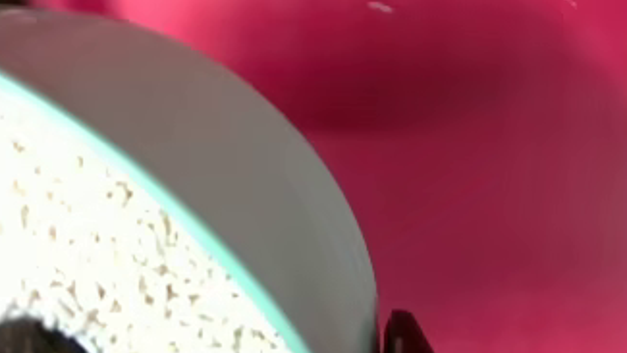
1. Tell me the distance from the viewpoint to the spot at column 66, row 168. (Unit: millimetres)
103 millimetres
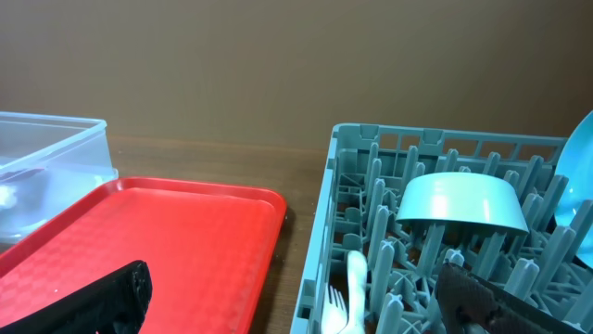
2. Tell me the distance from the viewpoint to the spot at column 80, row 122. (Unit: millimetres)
480 millimetres
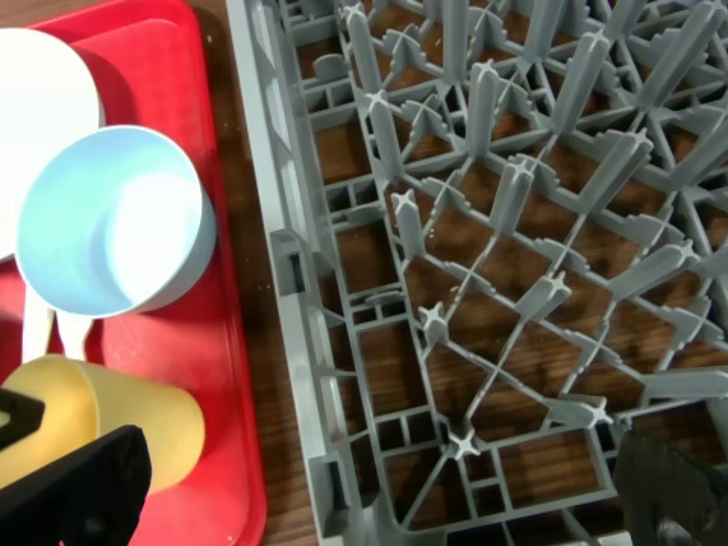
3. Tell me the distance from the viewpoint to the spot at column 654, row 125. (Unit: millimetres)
281 millimetres
